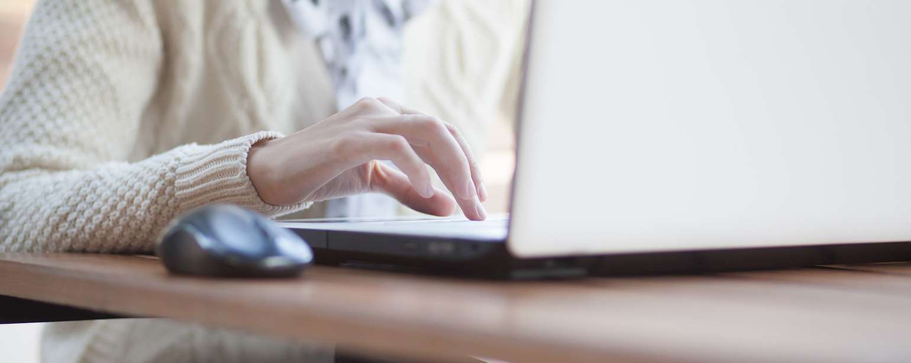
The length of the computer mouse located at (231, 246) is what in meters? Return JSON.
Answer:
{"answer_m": 0.095}
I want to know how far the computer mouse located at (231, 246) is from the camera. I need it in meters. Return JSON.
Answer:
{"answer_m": 0.461}
